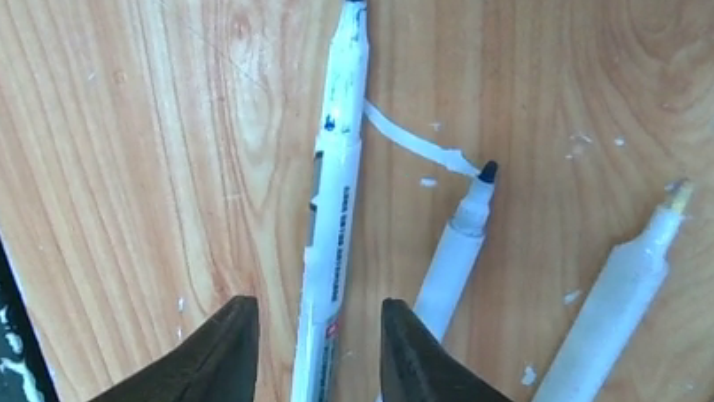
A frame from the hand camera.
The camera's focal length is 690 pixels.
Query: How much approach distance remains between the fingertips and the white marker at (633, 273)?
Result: 1.0 centimeters more.
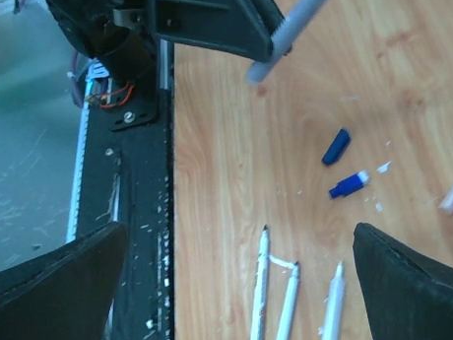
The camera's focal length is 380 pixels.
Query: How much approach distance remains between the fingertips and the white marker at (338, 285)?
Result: 6.7 centimeters more.
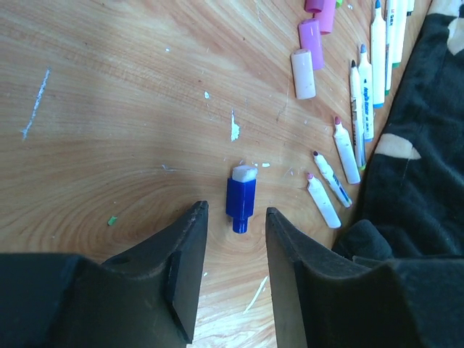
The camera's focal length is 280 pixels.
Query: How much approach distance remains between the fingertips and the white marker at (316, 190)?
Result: 6.8 centimeters more.
